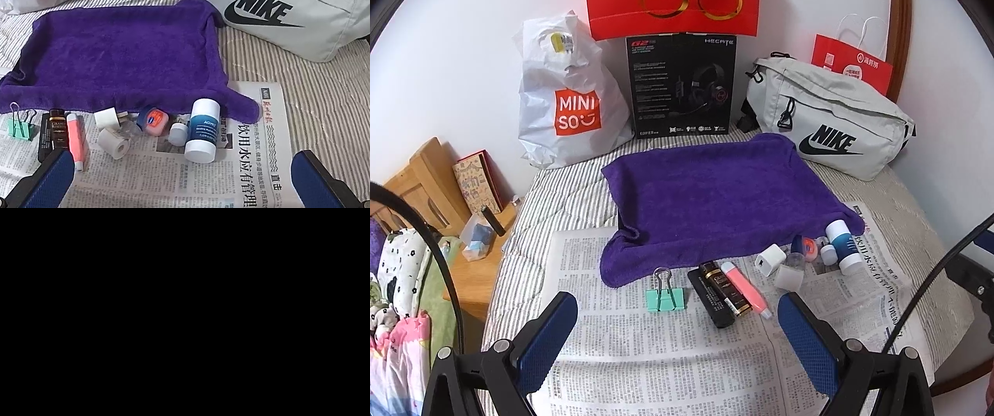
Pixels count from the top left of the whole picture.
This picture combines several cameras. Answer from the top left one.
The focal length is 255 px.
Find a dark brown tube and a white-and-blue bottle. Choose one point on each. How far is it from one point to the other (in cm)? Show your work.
Dark brown tube: pixel (56, 129), depth ≈ 30.7 cm
White-and-blue bottle: pixel (202, 131), depth ≈ 29.2 cm
Offset across the image ≈ 19.2 cm
Depth offset = 30.7 − 29.2 = 1.5 cm
Distance = √(offset across the image² + depth offset²) = √(19.2² + 1.5²) = 19.3 cm
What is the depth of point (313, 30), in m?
0.38
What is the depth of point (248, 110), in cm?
32.6
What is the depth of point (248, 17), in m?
0.43
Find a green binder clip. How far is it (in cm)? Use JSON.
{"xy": [20, 127], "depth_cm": 30.3}
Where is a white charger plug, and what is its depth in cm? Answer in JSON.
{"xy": [108, 117], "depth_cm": 31.0}
